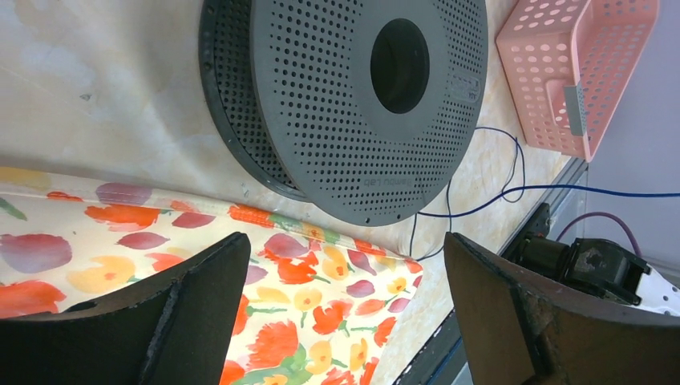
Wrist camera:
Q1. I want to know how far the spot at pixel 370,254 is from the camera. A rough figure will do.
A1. 30 cm

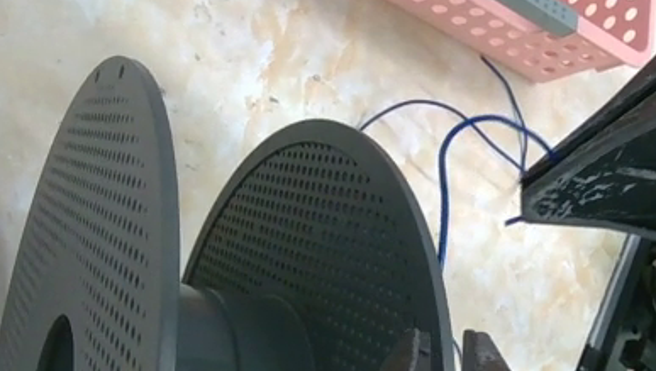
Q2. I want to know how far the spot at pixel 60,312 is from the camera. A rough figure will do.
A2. 21 cm

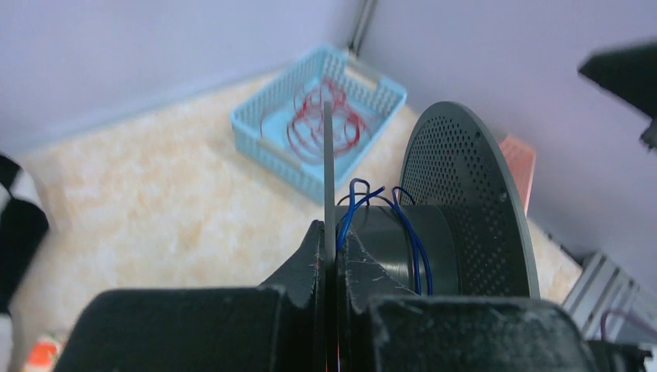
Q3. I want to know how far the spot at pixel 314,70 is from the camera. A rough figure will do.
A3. 71 cm

